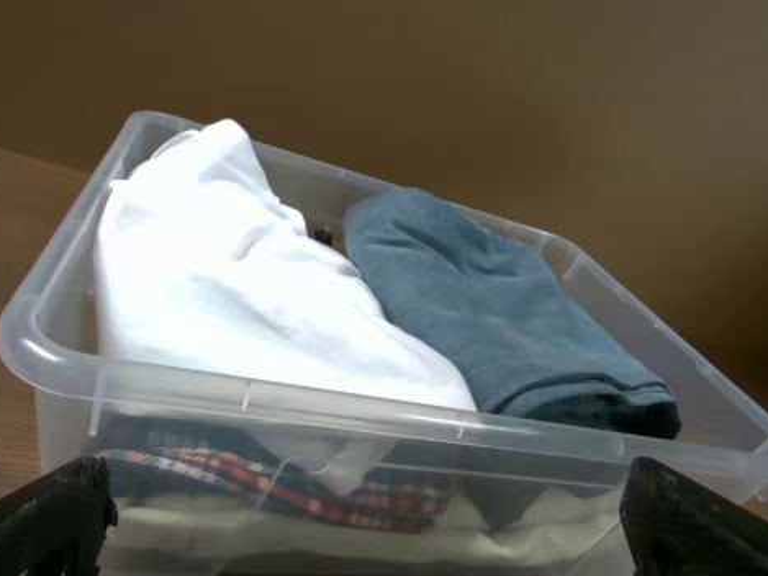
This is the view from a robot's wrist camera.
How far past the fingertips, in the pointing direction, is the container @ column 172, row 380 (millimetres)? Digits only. 68
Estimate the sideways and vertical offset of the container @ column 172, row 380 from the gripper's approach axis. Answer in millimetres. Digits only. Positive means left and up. [+63, -26]
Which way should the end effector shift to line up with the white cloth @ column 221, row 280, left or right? left
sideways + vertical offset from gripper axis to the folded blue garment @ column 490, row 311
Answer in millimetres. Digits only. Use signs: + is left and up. [-75, -87]
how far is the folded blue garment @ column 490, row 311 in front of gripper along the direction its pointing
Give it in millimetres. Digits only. 229
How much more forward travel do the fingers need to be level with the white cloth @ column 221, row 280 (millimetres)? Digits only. 141
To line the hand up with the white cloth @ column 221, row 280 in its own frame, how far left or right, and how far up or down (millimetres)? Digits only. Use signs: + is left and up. [+66, -25]
